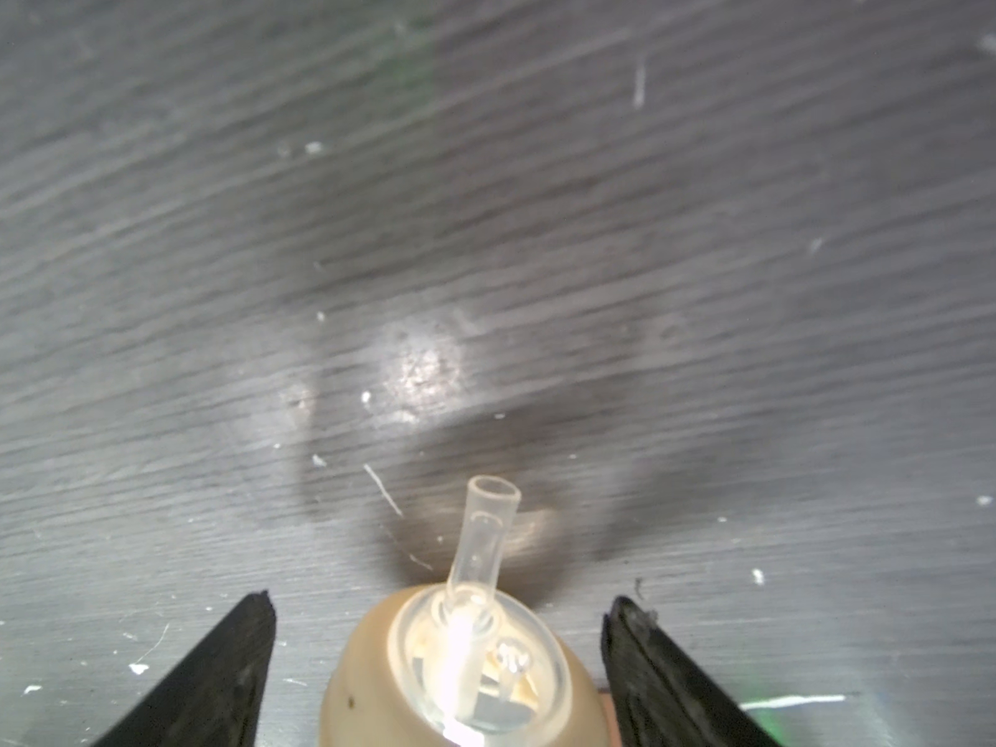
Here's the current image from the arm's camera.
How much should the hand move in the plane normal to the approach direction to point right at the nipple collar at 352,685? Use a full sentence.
Lining the jaws up with the nipple collar at 352,685 requires a translation of 2.0cm left and 0.2cm down.
